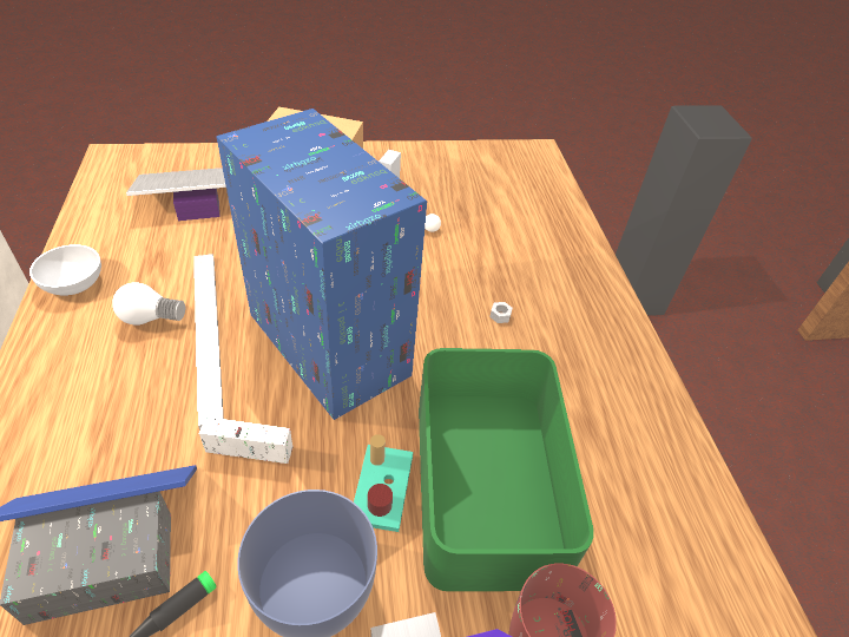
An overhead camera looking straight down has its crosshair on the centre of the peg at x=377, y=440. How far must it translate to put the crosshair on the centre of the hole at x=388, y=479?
~2.7 cm

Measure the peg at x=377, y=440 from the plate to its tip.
~3.5 cm

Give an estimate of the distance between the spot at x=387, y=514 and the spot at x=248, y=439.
~16.0 cm

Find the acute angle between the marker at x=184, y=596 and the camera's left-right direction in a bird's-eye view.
~45 deg

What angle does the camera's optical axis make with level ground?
~46 deg

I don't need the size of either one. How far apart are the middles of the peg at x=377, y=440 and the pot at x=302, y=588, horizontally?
~14.0 cm

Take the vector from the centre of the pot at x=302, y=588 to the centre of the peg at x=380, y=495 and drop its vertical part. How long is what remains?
~9.7 cm

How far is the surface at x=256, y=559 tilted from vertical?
~10 deg

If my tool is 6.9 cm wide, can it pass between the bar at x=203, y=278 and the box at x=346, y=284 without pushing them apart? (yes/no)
no

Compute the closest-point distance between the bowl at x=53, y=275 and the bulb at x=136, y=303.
~5.3 cm

